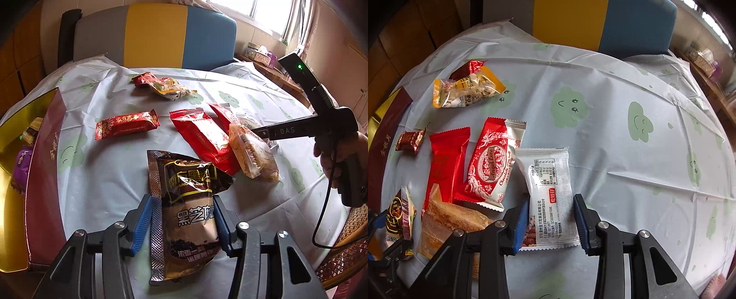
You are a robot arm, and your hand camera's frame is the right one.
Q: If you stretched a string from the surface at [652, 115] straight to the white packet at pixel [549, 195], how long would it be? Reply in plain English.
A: Somewhere around 18.3 cm.
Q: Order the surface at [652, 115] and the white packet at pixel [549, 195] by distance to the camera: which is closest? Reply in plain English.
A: I'd say the white packet at pixel [549, 195].
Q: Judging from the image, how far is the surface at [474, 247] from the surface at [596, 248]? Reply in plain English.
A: Looks like 6.8 cm.
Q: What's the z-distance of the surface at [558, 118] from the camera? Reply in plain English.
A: Depth: 15.3 cm.
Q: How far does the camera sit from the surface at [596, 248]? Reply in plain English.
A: It's about 6.4 cm away.
